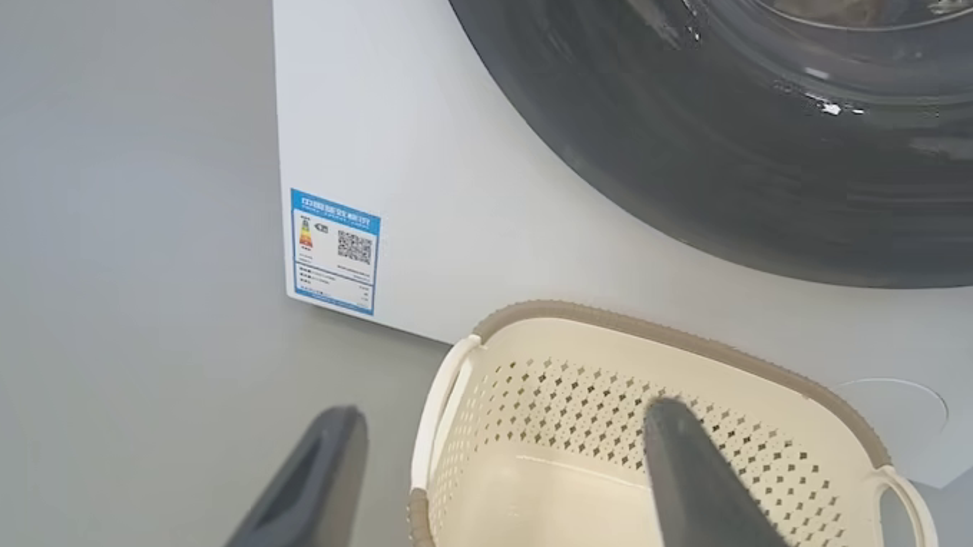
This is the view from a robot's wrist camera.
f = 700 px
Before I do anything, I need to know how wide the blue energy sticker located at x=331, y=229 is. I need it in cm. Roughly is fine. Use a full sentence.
A gripper closing on the blue energy sticker located at x=331, y=229 needs an opening of about 6cm.
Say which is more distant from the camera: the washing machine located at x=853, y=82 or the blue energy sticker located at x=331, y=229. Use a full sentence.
For the washing machine located at x=853, y=82 versus the blue energy sticker located at x=331, y=229, the deeper object is the blue energy sticker.
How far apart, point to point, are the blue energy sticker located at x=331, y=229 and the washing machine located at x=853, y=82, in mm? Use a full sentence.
The distance from the blue energy sticker located at x=331, y=229 to the washing machine located at x=853, y=82 is 341mm.
